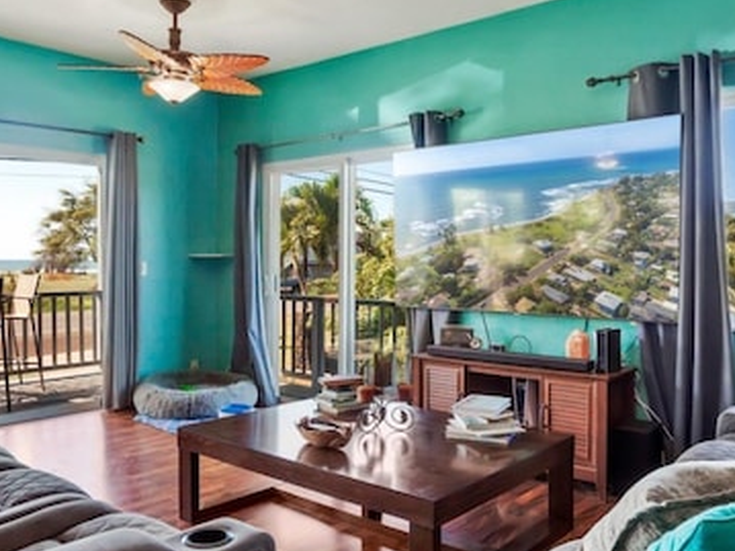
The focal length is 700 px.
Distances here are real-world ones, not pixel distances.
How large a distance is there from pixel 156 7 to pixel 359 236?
83.5 inches

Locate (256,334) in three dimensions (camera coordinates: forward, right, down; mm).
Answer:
(5637, -892, 482)

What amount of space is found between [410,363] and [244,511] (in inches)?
61.1

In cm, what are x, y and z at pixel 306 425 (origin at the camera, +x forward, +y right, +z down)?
(279, -25, 60)

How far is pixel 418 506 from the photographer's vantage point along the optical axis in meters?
2.13

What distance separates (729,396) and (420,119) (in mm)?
2420

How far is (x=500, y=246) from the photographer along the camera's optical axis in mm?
4190

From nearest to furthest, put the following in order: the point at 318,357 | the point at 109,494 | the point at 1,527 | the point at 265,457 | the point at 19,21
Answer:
the point at 1,527
the point at 265,457
the point at 109,494
the point at 19,21
the point at 318,357

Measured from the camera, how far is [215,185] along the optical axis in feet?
20.4

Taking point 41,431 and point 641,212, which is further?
point 41,431

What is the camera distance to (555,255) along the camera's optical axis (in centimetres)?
398

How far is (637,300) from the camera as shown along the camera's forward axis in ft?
12.1

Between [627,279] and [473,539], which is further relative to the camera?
[627,279]

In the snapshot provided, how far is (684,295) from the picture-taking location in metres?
3.47

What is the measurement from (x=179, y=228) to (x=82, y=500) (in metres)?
4.33

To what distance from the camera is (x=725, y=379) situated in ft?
11.1

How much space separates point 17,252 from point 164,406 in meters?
1.69

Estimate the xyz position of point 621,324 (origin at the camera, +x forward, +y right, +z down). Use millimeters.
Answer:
(3908, 1398, 274)

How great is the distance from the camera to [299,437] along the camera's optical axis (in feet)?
9.37

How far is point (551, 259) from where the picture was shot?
399cm

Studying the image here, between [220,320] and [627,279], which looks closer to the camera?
[627,279]

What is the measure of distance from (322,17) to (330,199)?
149 cm

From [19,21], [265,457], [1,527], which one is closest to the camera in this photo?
[1,527]
